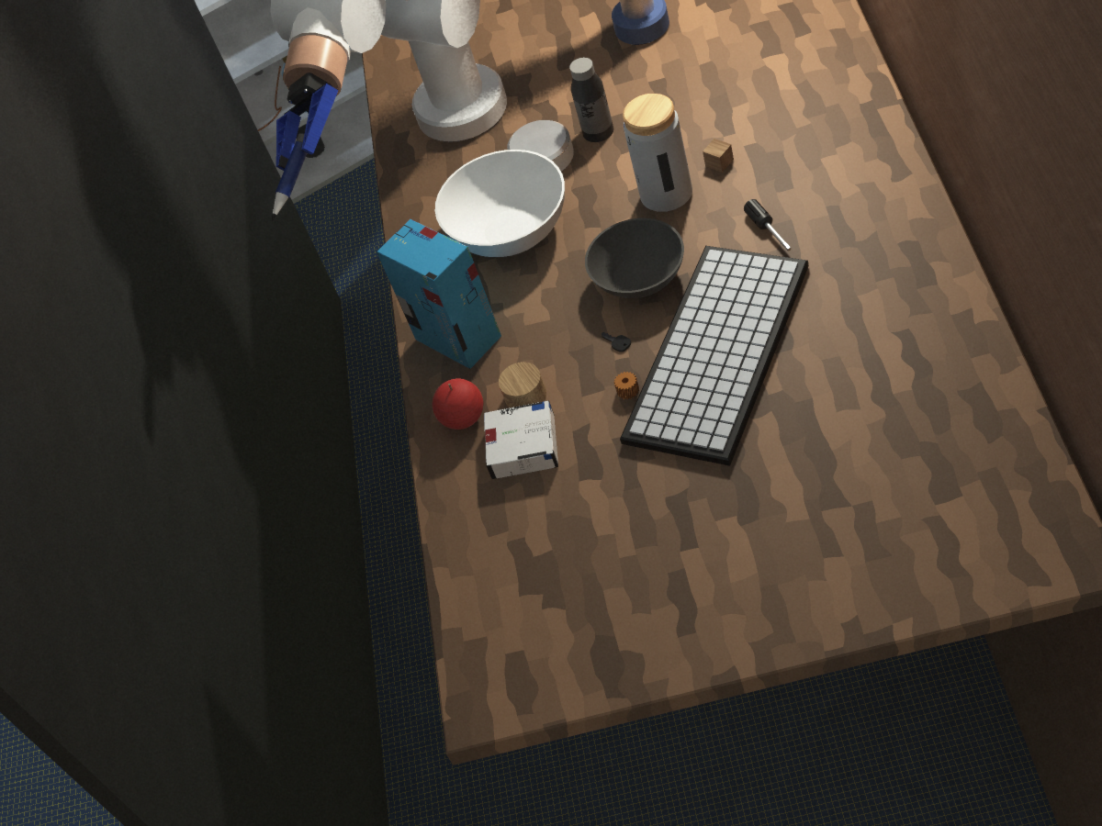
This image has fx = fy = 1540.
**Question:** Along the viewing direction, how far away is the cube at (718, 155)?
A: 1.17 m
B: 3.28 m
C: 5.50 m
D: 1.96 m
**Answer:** D: 1.96 m

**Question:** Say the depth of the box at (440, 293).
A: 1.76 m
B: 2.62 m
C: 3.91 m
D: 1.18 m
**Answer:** A: 1.76 m

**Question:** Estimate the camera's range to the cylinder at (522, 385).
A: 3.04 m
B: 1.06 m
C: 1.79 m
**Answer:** C: 1.79 m

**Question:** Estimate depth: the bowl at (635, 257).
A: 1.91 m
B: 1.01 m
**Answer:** A: 1.91 m

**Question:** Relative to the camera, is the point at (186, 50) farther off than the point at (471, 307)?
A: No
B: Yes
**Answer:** B: Yes

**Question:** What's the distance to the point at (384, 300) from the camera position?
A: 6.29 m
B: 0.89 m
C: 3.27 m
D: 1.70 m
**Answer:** C: 3.27 m

